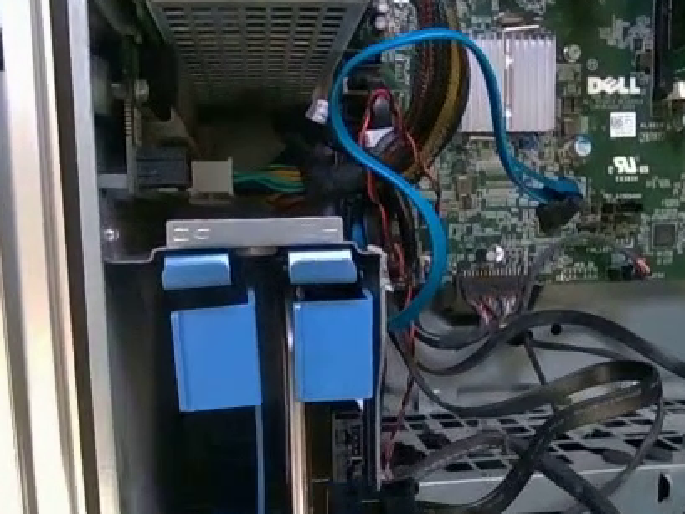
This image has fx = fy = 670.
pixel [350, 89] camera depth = 26.8 centimeters
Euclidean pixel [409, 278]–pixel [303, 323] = 8.3 centimeters
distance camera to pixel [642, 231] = 32.7 centimeters
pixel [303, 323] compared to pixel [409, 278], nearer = Pixel [303, 323]
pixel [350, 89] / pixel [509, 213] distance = 10.0 centimeters
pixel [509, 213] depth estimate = 31.6 centimeters
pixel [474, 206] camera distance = 31.4 centimeters
